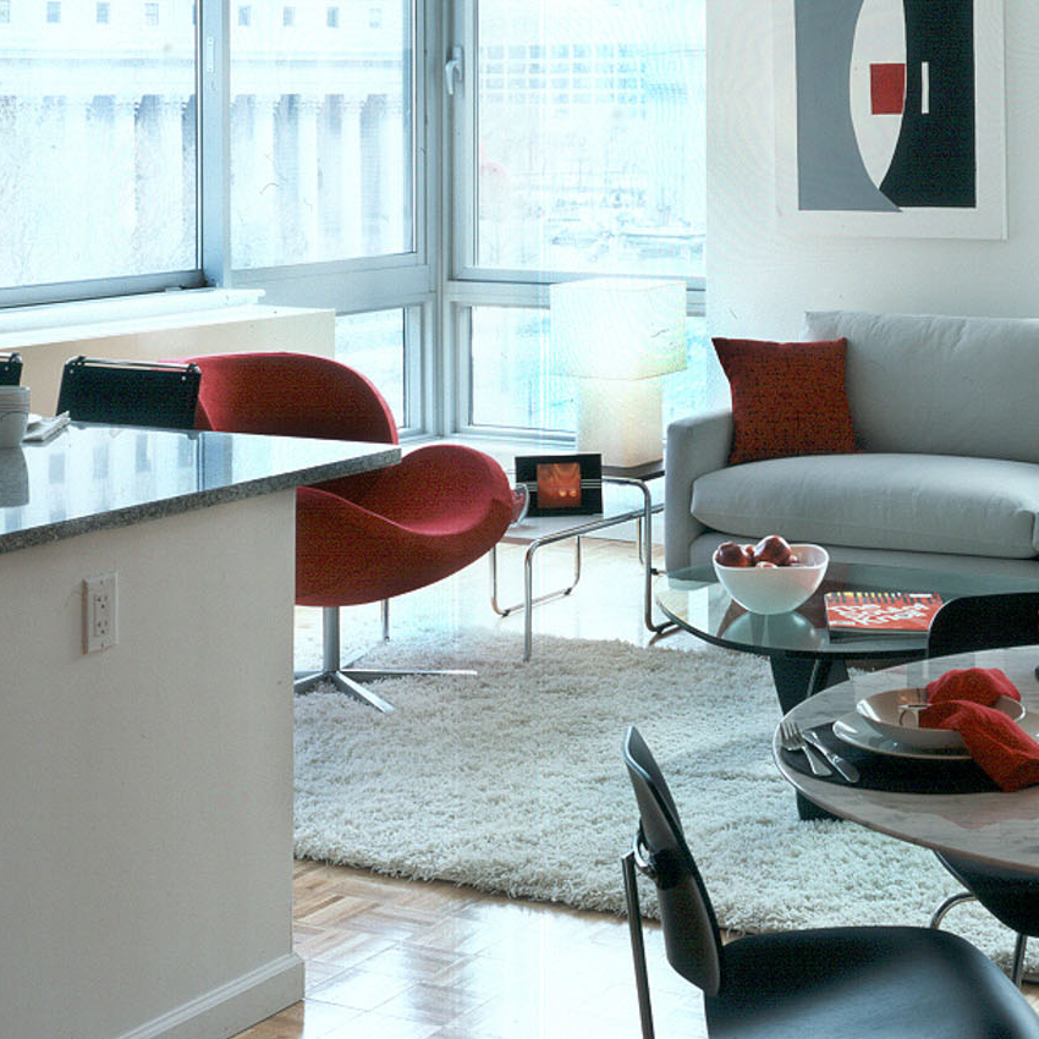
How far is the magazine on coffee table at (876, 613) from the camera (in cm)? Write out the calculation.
Edges: (825, 610), (943, 604)
True span ~ 21.7 cm
Apparent span = sqrt((943 - 825)**2 + (610 - 604)**2) = 118 px
Focal length ~ 2070 px
Depth = focal length * true span / apparent span = 2070 * 21.7 / 118 = 380.7 cm
